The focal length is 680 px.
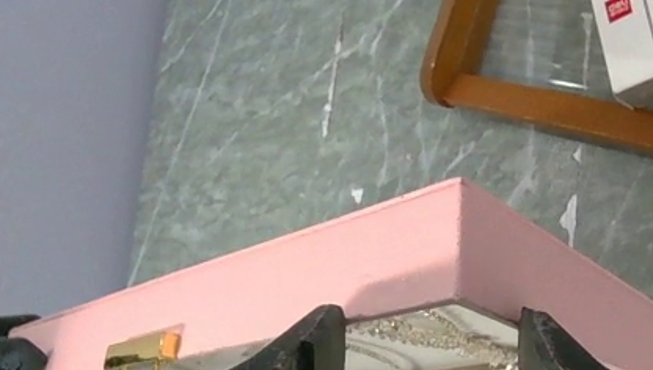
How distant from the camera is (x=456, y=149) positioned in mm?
451

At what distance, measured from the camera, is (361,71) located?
0.536m

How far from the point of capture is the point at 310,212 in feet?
1.803

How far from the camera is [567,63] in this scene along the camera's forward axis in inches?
15.70

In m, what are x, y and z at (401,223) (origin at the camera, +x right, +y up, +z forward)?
(0.016, -0.008, 0.146)

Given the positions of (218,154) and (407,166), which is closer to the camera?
(407,166)

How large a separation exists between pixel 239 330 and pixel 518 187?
0.270m

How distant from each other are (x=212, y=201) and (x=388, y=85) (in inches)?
8.79

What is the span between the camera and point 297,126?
58.2cm

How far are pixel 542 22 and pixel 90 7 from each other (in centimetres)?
51.3

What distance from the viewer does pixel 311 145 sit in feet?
1.848

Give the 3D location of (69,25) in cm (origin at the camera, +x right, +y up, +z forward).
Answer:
(-24.9, 15.6, 75.1)

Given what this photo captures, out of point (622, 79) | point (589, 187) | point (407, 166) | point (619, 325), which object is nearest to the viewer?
point (619, 325)

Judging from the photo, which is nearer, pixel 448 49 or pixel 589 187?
pixel 589 187

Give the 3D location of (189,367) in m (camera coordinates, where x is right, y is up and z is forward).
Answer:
(-0.039, -0.053, 0.203)

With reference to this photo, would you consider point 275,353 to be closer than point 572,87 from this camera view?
Yes

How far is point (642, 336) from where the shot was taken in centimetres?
18.7

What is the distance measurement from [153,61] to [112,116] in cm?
7.9

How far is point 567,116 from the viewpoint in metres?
0.367

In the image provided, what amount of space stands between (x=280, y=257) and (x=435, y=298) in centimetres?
5.3

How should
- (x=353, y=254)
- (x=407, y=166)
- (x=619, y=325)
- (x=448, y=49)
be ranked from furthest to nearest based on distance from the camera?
(x=407, y=166), (x=448, y=49), (x=619, y=325), (x=353, y=254)

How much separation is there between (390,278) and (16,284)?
2.105 feet

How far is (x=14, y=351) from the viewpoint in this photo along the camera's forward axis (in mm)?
255
